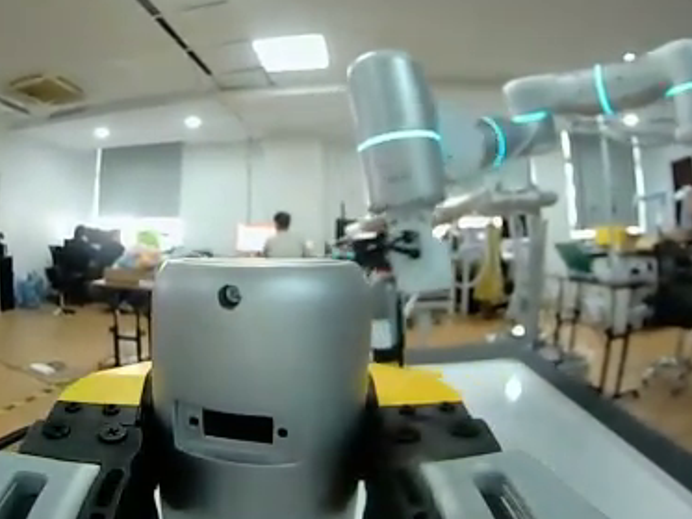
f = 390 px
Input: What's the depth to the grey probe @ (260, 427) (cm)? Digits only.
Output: 7.4
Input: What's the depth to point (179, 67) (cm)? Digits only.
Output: 311.1
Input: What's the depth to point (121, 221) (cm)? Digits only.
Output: 488.1
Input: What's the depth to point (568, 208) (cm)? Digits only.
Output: 498.8
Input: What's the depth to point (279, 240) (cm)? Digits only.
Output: 417.8
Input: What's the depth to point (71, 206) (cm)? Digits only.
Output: 485.6
